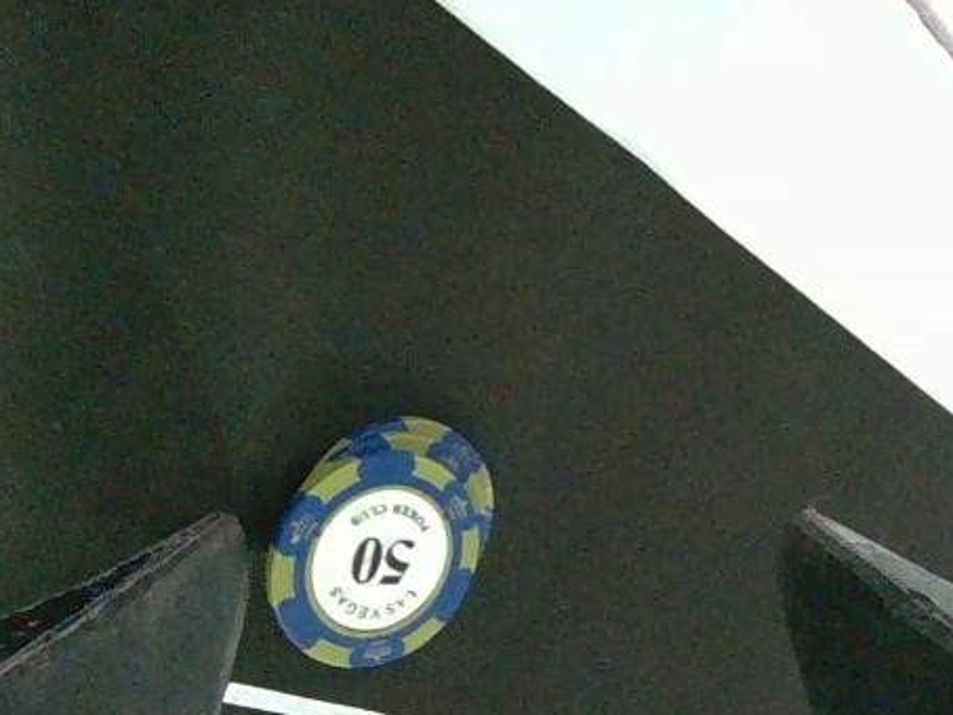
Operator: How far left or right should I steer the arm to line up with the blue-and-yellow chip seen at (381, 545), in centimetres? Reply in plain English.
Robot: Taken left-right from the claw, the blue-and-yellow chip seen at (381, 545) is located 2.2 cm to the left.
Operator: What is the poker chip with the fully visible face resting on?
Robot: Another poker chip
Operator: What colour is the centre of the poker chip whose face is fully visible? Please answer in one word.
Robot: White
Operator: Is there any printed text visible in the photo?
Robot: Yes, printed text is visible in the photo.
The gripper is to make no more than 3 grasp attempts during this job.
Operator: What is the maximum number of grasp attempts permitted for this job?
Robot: The maximum number of grasp attempts permitted is 3.
